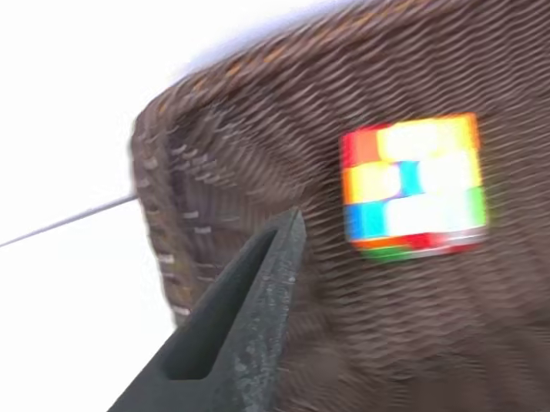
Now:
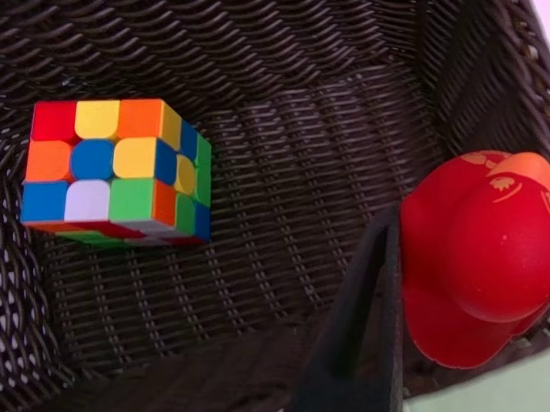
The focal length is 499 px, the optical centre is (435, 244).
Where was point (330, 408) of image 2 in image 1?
on the gripper
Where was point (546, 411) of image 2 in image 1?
out of view
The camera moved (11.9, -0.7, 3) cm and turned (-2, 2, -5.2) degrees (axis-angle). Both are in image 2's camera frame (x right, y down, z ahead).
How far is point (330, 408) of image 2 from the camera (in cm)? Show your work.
Same point in image 1: it moves with the camera, so can't triangulate
Depth ≈ 6.8 cm
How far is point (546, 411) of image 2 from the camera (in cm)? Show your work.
Same point in image 1: out of view, so can't triangulate
Depth ≈ 26.3 cm
